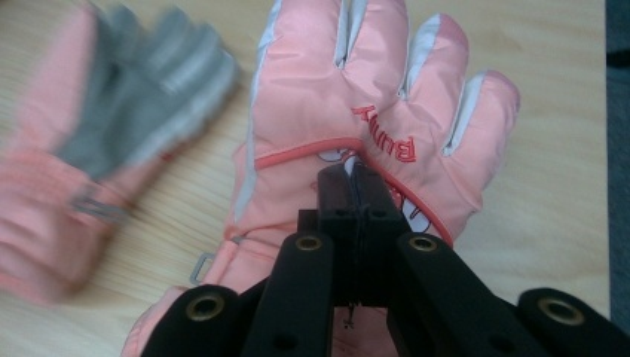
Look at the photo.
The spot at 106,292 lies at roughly 186 mm from the camera.
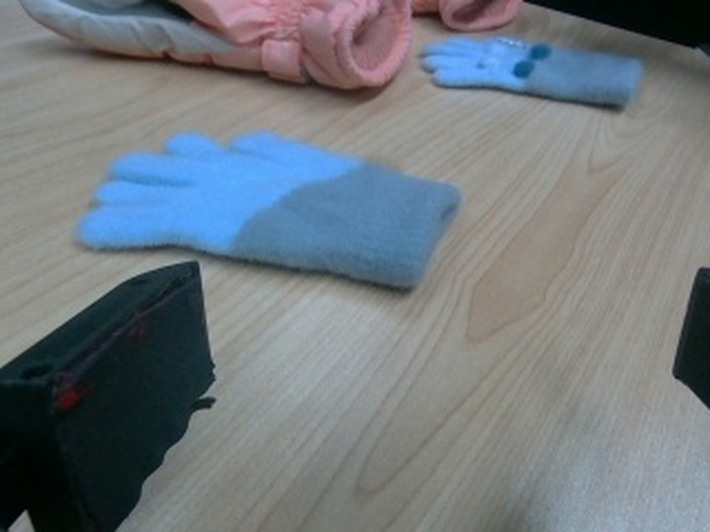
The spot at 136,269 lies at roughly 171 mm from the camera.
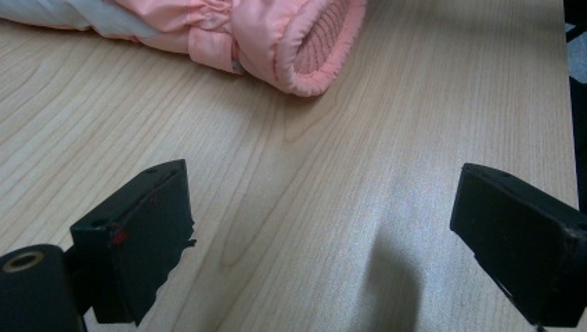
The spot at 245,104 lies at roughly 144 mm from the camera.
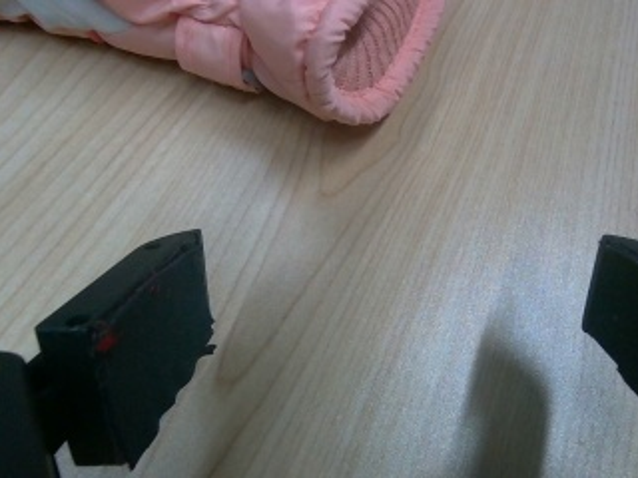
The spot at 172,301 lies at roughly 78 mm from the camera.
